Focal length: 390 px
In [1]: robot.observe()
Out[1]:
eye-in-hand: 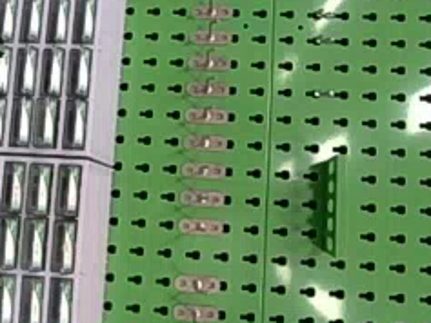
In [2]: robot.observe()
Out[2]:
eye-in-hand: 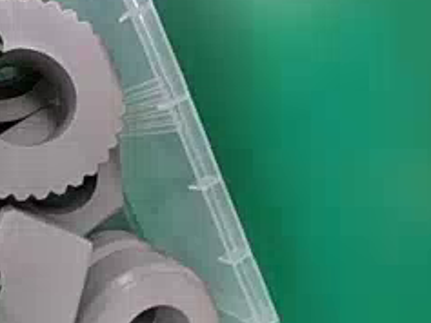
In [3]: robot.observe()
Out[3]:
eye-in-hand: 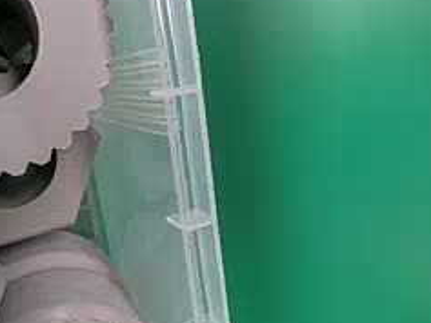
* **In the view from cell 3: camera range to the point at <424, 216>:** 41.0 centimetres
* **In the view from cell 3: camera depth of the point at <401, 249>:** 40.1 centimetres
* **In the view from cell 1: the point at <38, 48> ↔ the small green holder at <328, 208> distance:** 52.8 centimetres
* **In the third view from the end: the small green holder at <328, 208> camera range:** 67.6 centimetres
